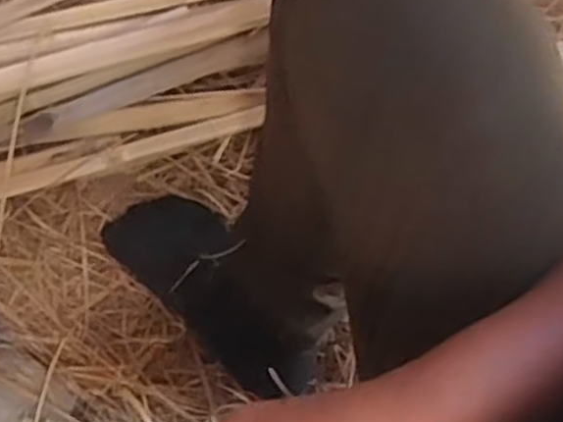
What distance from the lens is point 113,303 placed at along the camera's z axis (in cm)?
78.9

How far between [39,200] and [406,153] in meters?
0.423

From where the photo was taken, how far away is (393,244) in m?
0.485

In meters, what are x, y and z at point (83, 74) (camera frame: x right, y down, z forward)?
(-0.186, -0.129, 0.727)

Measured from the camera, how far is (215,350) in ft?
2.571

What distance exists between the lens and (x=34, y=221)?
0.760 metres

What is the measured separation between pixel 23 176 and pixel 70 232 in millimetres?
77

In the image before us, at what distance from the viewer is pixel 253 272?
656 mm

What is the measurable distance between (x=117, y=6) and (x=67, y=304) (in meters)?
0.300

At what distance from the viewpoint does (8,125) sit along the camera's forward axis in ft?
2.365

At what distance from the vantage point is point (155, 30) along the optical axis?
0.737m

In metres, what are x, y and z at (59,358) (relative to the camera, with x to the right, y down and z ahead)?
(-0.213, 0.142, 0.729)

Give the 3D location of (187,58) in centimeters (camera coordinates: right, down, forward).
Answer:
(-9.1, -14.5, 75.2)

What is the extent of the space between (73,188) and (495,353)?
1.703 ft

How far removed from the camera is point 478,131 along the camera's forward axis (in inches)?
18.84

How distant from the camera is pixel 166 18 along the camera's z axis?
74.9cm
